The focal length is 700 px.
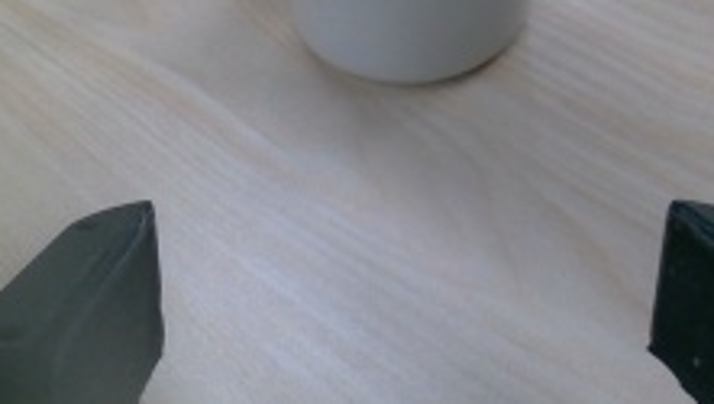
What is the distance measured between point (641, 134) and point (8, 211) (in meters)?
0.17

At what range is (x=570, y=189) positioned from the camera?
175 mm

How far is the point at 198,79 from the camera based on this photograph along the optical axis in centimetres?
20.8

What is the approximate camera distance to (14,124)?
0.672 feet

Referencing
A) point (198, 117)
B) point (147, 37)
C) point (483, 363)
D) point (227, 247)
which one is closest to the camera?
point (483, 363)

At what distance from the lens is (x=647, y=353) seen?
0.15 meters

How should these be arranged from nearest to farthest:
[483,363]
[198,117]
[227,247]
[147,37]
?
[483,363], [227,247], [198,117], [147,37]

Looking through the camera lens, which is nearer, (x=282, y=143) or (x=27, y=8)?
(x=282, y=143)

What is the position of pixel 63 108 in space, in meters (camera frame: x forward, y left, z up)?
(0.207, 0.087, 0.028)

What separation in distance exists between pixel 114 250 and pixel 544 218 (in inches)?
4.52

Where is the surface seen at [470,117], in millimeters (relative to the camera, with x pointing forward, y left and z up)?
(191, -30, 23)

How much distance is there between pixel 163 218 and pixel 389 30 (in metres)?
0.07

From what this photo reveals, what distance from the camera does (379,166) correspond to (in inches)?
7.24

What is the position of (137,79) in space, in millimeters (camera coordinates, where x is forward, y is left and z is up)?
(210, 66, 37)

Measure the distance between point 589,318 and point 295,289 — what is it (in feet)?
0.22

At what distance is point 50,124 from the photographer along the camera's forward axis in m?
0.20

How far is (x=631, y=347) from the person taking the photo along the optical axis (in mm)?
152

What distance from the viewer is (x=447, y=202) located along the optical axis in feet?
0.58

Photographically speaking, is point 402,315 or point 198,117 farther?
point 198,117

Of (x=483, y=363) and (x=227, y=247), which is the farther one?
(x=227, y=247)

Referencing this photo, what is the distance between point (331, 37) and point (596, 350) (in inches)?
4.10

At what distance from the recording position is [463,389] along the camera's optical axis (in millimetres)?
149

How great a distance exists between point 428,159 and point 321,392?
0.218 feet
